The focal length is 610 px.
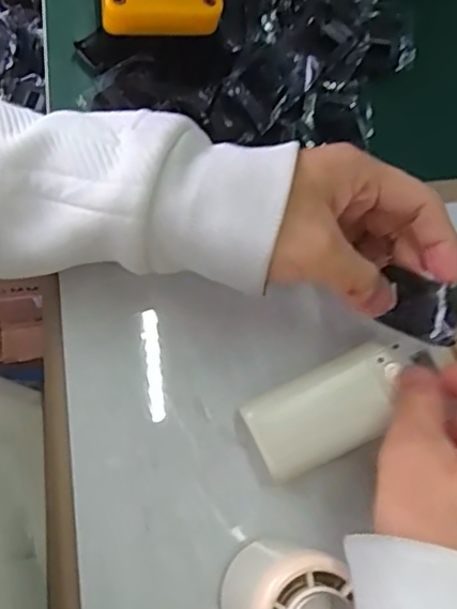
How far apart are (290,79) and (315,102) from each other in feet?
0.068

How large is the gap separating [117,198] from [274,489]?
175mm

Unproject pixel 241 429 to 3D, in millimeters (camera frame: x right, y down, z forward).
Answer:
(5, 65, 336)

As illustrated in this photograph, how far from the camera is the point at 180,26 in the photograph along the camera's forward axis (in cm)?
34.0

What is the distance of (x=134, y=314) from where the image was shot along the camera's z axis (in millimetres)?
326

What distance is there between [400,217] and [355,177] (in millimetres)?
41

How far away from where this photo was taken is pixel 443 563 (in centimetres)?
22.7

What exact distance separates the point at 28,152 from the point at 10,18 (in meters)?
0.341

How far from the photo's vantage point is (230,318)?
0.347 meters

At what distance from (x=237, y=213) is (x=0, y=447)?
0.819 feet

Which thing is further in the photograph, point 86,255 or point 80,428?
point 80,428

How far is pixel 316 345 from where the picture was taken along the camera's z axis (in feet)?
1.168

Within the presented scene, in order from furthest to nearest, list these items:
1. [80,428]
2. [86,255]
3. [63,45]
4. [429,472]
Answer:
[63,45], [80,428], [86,255], [429,472]

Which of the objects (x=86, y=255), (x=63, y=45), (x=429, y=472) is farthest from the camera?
(x=63, y=45)

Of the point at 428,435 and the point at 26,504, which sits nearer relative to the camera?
the point at 428,435

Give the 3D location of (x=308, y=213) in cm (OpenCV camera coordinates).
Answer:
(3.2, -3.9, 25.9)

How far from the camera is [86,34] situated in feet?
1.209

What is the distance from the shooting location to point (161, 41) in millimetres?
354

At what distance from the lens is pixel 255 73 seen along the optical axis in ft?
1.212

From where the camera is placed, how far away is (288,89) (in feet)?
1.221

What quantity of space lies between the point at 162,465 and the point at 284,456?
0.208 feet

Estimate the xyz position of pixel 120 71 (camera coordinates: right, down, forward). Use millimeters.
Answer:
(-66, -143, 358)
